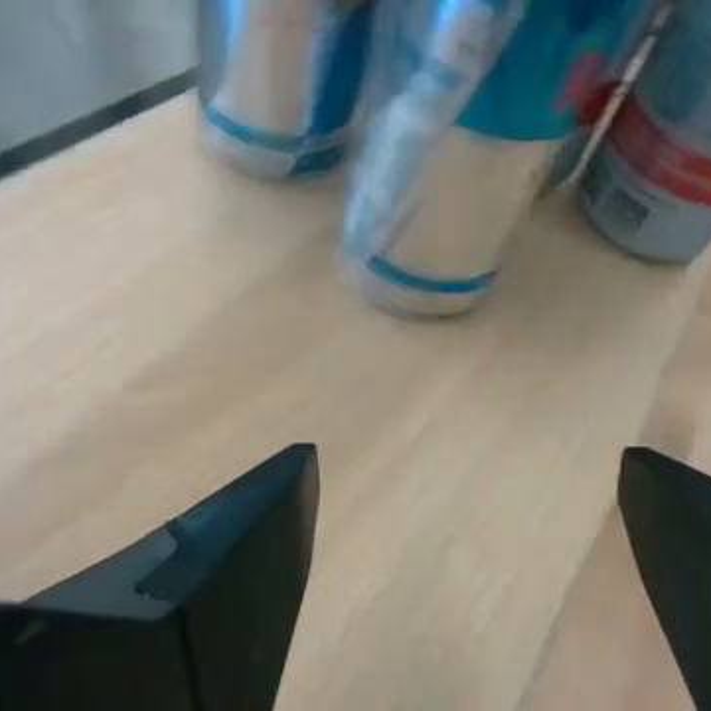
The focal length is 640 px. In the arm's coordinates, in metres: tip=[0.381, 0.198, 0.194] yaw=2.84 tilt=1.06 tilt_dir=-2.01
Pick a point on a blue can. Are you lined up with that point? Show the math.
Blue can: pixel (488, 66)
Spot straight below the gripper: (406, 579)
Gap right in the image ≈ -0.002 m
Gap up in the image ≈ 0.080 m
Image right, in the arm's axes = (cos(yaw), sin(yaw)) = (cos(2.84), sin(2.84)) = (-0.955, 0.297)
Image up, in the arm's axes = (-sin(yaw), cos(yaw)) = (-0.297, -0.955)
Move = gap right * image right + gap up * image up = -0.002 * (-0.955, 0.297) + 0.080 * (-0.297, -0.955) = (-0.022, -0.077) m
New position = tip + move = (0.381, 0.198) + (-0.022, -0.077) = (0.359, 0.121) m
Distance to move = sqrt((-0.022)^2 + (-0.077)^2) = 0.080 m
Lined up (within 0.02 m)? 0.080 >= 0.02, so no
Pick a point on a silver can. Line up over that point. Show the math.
Silver can: pixel (281, 48)
Spot straight below the gripper: (406, 579)
Gap right in the image ≈ -0.049 m
Gap up in the image ≈ 0.122 m
Image right, in the arm's axes = (cos(yaw), sin(yaw)) = (cos(2.84), sin(2.84)) = (-0.955, 0.297)
Image up, in the arm's axes = (-sin(yaw), cos(yaw)) = (-0.297, -0.955)
Move = gap right * image right + gap up * image up = -0.049 * (-0.955, 0.297) + 0.122 * (-0.297, -0.955) = (0.011, -0.131) m
New position = tip + move = (0.381, 0.198) + (0.011, -0.131) = (0.392, 0.067) m
Distance to move = sqrt(0.011^2 + (-0.131)^2) = 0.131 m
Lined up to begin with (within 0.02 m)? 0.131 >= 0.02, so no
